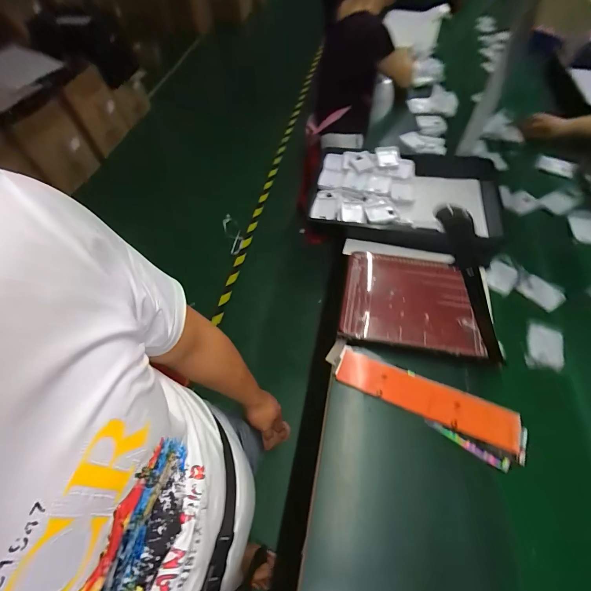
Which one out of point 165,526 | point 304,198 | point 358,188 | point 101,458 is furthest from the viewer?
point 304,198

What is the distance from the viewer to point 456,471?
84.6cm

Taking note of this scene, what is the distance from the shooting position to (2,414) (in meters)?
0.157

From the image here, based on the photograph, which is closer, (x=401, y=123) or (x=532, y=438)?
(x=532, y=438)

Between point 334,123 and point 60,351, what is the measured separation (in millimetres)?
1520

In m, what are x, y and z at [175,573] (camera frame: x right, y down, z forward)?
(-0.111, 0.257, 0.286)

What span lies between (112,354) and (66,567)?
0.125 meters

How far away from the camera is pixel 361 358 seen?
0.729 metres

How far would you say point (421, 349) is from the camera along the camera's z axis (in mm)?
709

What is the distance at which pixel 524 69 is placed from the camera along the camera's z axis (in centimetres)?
110.2

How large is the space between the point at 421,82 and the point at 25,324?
1.543 m

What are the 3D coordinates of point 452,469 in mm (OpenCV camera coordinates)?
(433, 479, 852)

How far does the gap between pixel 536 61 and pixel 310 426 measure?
5.663ft

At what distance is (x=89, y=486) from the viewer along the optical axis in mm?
191

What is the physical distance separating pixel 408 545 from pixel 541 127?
4.346 ft

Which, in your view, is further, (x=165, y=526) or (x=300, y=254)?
(x=300, y=254)

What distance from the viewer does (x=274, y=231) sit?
202.9 centimetres

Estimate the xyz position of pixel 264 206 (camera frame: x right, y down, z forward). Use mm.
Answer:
(-210, -597, 2076)

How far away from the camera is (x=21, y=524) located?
157mm

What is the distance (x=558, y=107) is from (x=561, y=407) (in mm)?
1132

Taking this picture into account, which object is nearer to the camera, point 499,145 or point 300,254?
point 499,145

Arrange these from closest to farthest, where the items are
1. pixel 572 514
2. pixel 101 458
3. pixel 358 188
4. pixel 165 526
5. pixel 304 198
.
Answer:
pixel 101 458 → pixel 165 526 → pixel 572 514 → pixel 358 188 → pixel 304 198

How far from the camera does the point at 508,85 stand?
3.827 feet
